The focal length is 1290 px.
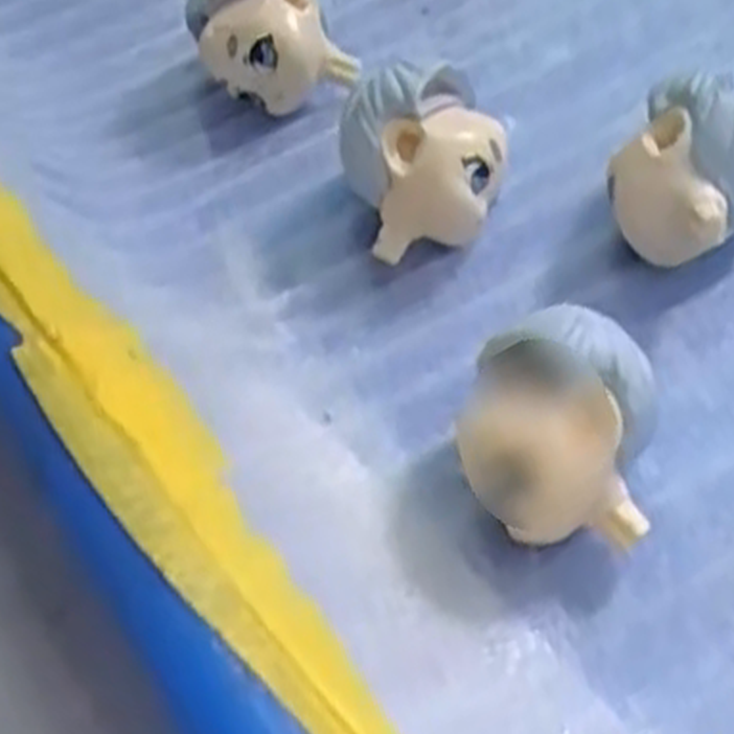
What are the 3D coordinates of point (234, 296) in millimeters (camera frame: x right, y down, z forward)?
(-19, -10, 190)

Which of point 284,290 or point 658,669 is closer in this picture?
point 658,669

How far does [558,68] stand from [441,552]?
0.316 feet

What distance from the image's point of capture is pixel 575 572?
15.9cm

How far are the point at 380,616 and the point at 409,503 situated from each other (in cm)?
2.0

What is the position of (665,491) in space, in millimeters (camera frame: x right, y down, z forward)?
(38, 16, 163)

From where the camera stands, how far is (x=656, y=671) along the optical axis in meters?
0.150

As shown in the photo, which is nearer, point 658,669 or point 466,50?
point 658,669

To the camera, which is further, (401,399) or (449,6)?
(449,6)

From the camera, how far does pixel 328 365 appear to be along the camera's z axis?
181 mm

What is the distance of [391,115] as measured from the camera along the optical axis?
184mm

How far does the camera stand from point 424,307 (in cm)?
18.8

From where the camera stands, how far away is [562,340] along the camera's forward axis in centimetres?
15.3

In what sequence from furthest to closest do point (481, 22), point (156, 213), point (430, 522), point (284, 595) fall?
point (481, 22) → point (156, 213) → point (430, 522) → point (284, 595)

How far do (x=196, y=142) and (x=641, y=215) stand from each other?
0.256 ft

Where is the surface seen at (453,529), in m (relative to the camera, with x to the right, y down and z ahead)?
(0.011, 0.021, 0.163)

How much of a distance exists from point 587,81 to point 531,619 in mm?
101

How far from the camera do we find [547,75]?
0.217m

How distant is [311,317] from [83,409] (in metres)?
0.048

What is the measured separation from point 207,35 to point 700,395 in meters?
0.098

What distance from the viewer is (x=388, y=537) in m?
0.160

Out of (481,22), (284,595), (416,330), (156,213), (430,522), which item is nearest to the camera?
(284,595)

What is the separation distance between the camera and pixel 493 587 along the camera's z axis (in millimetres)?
159
